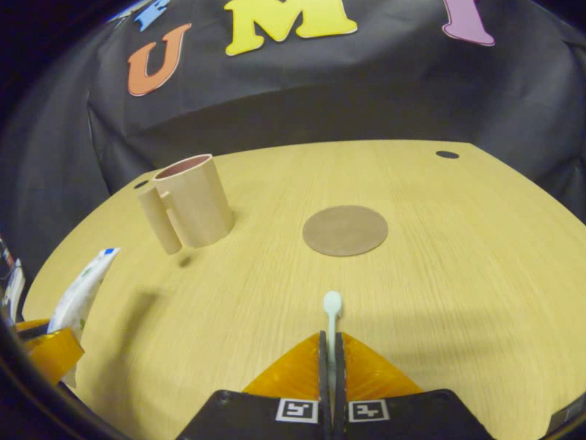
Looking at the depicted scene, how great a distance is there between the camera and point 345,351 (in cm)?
10.9

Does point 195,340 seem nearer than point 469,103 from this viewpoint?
Yes

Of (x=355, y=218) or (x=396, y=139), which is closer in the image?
(x=355, y=218)

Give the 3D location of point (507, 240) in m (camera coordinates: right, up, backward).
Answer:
(0.240, -0.021, -0.183)

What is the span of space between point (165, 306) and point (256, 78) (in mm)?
632

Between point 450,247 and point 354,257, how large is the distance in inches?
4.00

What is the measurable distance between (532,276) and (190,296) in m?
0.339

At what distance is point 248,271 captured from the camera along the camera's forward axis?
0.218m

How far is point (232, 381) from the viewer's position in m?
0.121

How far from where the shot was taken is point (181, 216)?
23.8 cm

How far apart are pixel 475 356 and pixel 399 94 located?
63.2 centimetres

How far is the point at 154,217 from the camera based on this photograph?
0.631 ft

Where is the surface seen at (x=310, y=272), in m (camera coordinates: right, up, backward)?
(0.015, -0.053, -0.203)

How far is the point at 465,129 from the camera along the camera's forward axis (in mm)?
481

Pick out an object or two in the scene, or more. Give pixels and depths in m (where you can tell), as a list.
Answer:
- desktop [486,273]: 0.156 m
- round brown coaster [344,230]: 0.249 m
- cup [193,201]: 0.233 m
- toothpaste tube [78,296]
- pale toothbrush [330,309]: 0.157 m

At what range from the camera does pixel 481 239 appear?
19.6cm

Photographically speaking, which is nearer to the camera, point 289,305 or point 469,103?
point 289,305

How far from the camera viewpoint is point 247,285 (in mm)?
202
